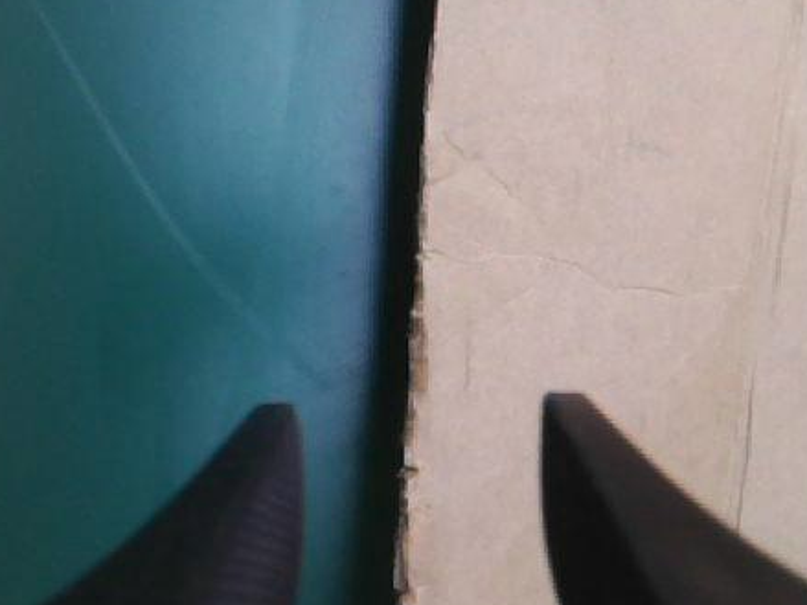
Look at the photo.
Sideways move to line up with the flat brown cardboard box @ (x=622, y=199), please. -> Right by 5.1 centimetres
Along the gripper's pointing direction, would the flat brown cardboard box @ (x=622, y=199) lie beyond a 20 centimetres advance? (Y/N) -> N
